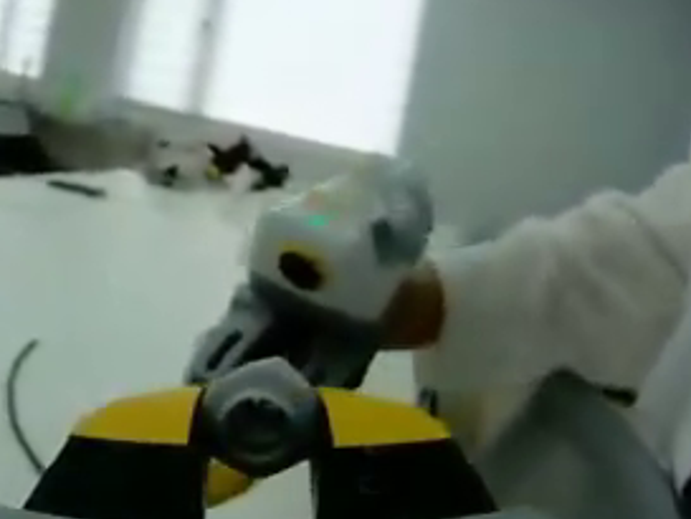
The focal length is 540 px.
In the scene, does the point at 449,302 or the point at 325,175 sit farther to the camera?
the point at 325,175

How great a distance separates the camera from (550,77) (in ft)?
7.347

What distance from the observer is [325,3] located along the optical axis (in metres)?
2.370

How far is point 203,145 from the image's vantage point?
5.935ft

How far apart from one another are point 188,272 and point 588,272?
2.690 ft

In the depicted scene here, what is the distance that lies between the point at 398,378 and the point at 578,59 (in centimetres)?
201.8

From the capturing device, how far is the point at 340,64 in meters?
2.429

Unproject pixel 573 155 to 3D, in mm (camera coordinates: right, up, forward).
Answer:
(1067, 428, 2295)

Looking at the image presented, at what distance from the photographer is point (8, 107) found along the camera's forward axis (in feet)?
5.237

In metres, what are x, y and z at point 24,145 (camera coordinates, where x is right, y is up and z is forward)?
(-1.043, 0.340, 1.489)

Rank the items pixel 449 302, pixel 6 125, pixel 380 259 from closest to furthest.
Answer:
pixel 380 259 < pixel 449 302 < pixel 6 125

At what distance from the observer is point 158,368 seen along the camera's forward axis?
0.649 meters

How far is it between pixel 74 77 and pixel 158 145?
154.3 centimetres

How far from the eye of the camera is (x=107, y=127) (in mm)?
2297

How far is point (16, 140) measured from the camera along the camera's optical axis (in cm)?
147.3

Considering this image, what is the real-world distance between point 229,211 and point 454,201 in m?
1.249

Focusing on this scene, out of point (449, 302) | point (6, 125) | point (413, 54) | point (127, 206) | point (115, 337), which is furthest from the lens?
point (413, 54)

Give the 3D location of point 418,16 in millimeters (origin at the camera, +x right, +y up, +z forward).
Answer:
(372, 1108, 2300)

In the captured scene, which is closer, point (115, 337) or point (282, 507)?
point (282, 507)

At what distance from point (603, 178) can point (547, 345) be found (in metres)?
2.258

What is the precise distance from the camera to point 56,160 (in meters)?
2.344

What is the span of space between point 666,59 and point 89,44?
10.235 ft

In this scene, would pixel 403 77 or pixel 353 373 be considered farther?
pixel 403 77
